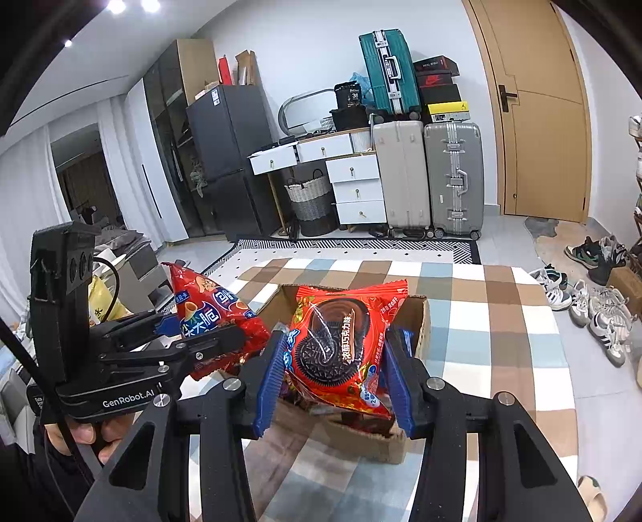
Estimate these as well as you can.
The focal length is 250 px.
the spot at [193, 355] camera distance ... 13.3 cm.
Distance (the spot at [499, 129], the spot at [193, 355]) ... 214.3 cm.
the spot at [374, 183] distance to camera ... 153.0 cm.
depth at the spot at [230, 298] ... 17.1 cm.
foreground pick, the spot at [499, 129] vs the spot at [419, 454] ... The spot at [419, 454].
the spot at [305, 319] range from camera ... 11.8 cm.
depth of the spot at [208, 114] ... 156.2 cm.
